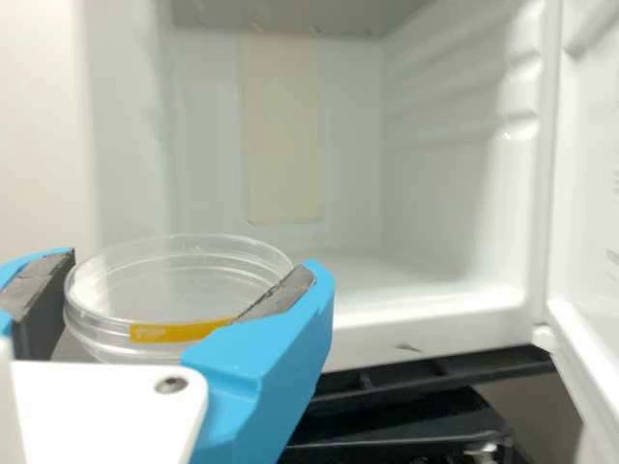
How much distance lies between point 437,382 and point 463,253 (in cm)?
13.1

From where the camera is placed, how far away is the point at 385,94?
1.720 ft

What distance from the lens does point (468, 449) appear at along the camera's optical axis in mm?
288

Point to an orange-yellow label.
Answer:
(174, 332)

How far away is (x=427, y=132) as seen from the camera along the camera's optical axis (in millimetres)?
439

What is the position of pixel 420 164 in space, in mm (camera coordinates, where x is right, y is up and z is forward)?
(116, 70, 456)

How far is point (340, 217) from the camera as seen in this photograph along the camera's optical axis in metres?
0.551

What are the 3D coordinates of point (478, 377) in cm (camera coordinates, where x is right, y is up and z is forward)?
(11.9, -10.3, 30.9)

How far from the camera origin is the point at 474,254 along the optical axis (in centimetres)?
37.5

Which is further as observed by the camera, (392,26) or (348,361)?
(392,26)

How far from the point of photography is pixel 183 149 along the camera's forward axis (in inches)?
19.70

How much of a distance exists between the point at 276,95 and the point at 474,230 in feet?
0.907

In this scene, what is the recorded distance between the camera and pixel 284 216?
1.750ft

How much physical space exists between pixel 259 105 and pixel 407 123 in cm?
17.1

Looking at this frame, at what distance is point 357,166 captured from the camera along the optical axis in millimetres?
546

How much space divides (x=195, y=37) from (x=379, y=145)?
0.806ft

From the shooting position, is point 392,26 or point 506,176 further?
point 392,26
